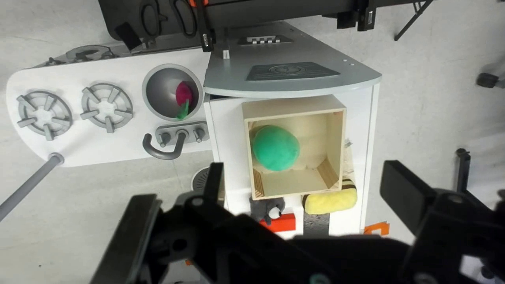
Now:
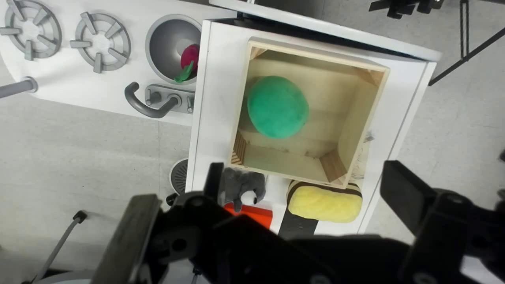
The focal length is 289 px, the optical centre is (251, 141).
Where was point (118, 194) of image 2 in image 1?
hidden
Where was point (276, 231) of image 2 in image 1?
[300, 226]
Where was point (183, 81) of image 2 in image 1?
[184, 117]
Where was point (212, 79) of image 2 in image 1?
[222, 138]
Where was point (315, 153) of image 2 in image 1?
[312, 165]
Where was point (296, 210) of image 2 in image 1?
[311, 211]
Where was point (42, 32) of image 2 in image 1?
[54, 114]
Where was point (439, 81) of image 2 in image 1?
[404, 33]
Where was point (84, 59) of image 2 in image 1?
[95, 125]
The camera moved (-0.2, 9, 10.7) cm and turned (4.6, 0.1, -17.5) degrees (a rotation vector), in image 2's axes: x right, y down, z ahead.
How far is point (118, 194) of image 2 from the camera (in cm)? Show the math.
Match in image 1: hidden, so can't triangulate
Estimated depth ≈ 142.0 cm
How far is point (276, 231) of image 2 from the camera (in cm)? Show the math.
Match in image 1: (300, 226)
Lens distortion: small
Corrected for the turn = (300, 226) rotated by (-4.6, -0.1, 17.5) degrees = (269, 263)
Shift in y = 263 − 231 = 32 px
Pixels from centre = 263 − 141 = 122 px
Depth = (focal length × move down − pixels from centre × move ahead) ÷ shift = (289 × 9 − 122 × 10.7) ÷ 32 = (2601 − 1305.4) ÷ 32 = 1295.6 ÷ 32 = 40.5 cm
